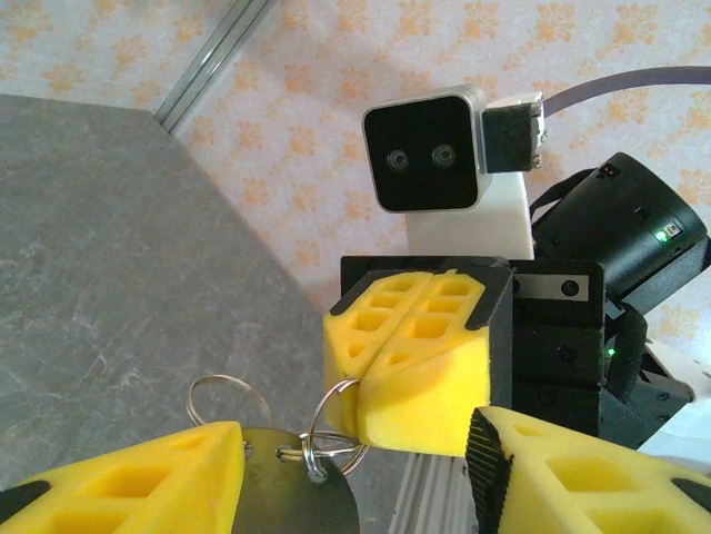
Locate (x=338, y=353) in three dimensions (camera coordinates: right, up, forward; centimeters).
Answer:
(-0.3, -2.2, 11.4)

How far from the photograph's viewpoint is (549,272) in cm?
16.0

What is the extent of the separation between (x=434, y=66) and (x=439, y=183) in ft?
1.783

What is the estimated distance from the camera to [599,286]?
0.497 feet

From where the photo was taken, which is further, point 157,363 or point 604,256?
point 157,363

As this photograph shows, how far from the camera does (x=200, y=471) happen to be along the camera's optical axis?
0.235 feet

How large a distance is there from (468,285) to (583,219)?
0.364 feet

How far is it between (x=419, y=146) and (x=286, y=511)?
0.122 metres

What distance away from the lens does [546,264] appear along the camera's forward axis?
0.161 meters

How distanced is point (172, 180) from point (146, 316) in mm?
273

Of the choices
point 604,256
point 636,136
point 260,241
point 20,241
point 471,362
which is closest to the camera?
point 471,362

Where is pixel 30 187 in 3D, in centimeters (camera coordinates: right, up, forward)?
(-33.9, 8.5, 46.0)

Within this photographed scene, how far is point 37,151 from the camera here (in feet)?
1.631

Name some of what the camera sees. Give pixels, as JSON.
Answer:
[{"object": "keyring", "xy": [333, 428]}]

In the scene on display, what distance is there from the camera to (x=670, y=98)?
0.553 m

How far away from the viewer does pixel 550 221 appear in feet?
0.731

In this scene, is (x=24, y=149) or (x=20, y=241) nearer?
(x=20, y=241)

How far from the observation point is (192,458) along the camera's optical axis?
73 mm
